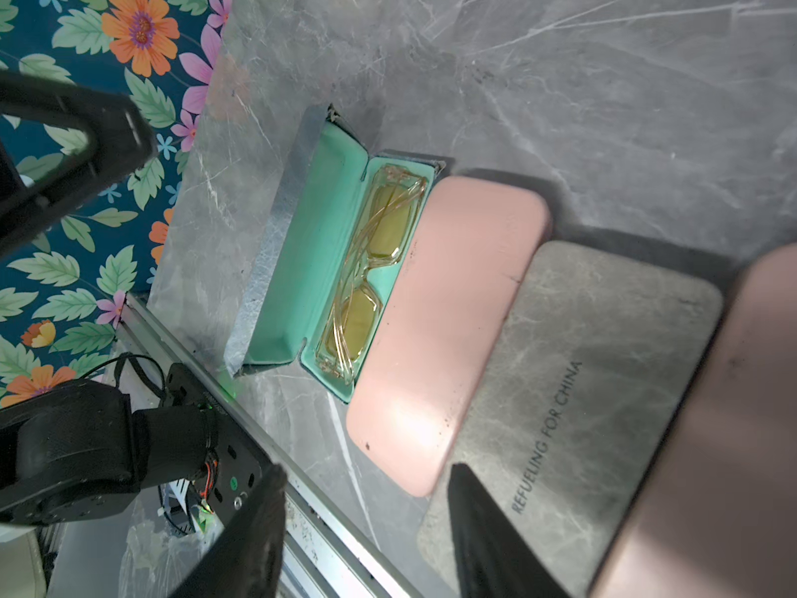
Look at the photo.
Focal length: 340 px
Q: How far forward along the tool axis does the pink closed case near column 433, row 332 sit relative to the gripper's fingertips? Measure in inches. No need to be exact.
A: 4 in
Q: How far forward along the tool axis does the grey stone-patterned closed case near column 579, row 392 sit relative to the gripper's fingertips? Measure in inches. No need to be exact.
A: 2 in
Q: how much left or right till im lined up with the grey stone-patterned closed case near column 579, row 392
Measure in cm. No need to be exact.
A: right 9 cm
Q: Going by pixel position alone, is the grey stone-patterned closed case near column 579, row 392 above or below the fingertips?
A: above
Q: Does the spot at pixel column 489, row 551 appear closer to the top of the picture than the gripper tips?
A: no
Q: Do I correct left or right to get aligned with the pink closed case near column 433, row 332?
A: right
